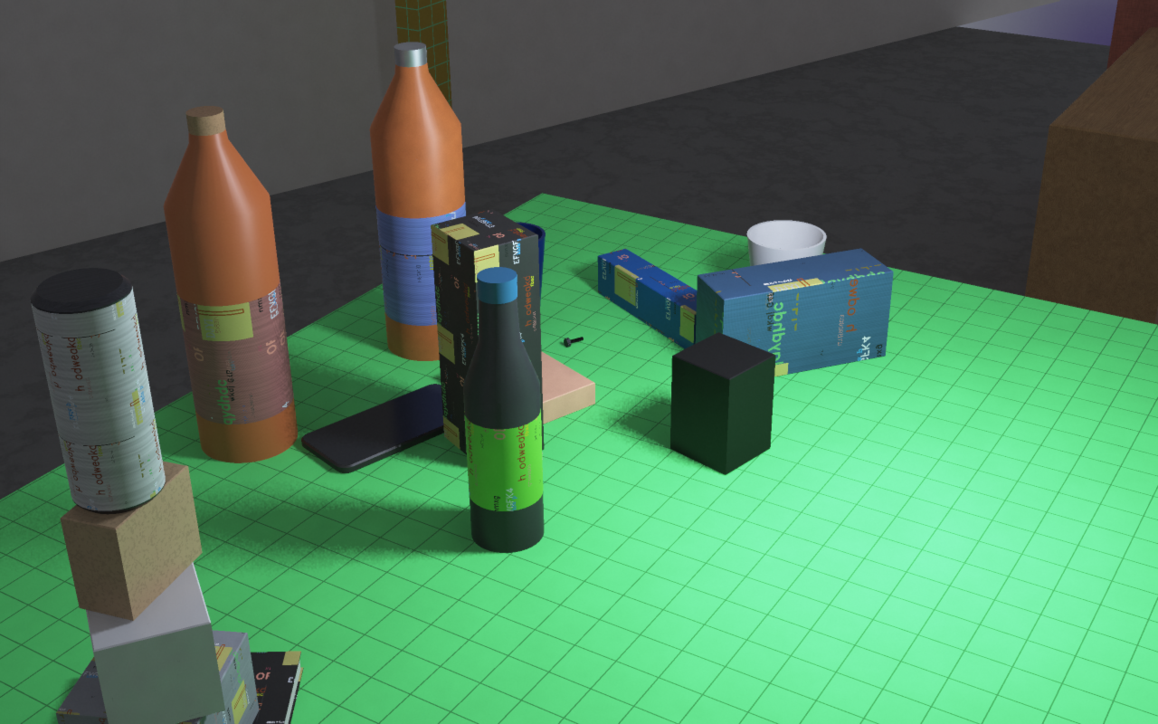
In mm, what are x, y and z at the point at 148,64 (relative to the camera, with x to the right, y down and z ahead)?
(-1120, -774, 3725)

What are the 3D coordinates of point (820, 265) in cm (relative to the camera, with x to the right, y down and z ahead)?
(23.9, -9.5, 141.7)

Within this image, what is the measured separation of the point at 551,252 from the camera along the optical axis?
169.3cm

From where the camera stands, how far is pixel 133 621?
0.836 meters

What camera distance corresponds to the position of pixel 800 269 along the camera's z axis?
1409 millimetres

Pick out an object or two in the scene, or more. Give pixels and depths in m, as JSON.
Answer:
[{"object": "box", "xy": [722, 402], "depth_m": 1.221}]

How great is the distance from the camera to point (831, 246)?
3.698 m

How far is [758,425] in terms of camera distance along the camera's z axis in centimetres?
126.2

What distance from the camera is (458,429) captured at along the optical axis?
50.58 inches

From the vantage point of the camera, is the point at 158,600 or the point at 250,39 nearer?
the point at 158,600

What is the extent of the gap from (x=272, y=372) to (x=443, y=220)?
0.240 metres

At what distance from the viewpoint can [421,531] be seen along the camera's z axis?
117.9 cm

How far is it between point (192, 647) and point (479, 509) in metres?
0.341

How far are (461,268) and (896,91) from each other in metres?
3.968

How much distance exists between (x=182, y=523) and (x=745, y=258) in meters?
0.939

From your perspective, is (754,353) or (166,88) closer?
(754,353)

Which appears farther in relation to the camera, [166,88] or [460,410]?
[166,88]

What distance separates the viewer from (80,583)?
2.744 feet
